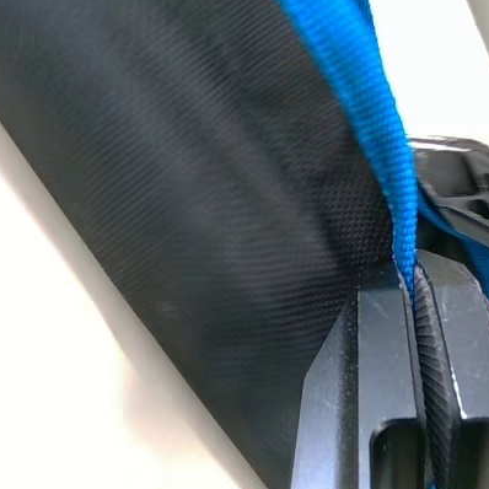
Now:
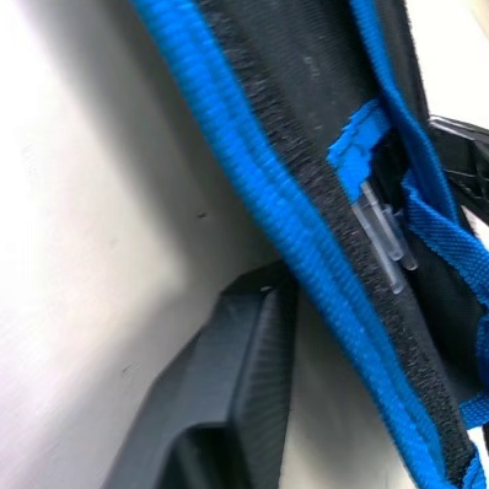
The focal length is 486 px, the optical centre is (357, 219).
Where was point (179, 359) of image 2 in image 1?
on the gripper
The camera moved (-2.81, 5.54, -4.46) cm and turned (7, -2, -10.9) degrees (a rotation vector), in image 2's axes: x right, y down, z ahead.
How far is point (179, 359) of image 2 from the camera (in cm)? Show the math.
Match in image 1: it moves with the camera, so can't triangulate
Depth ~ 6.3 cm
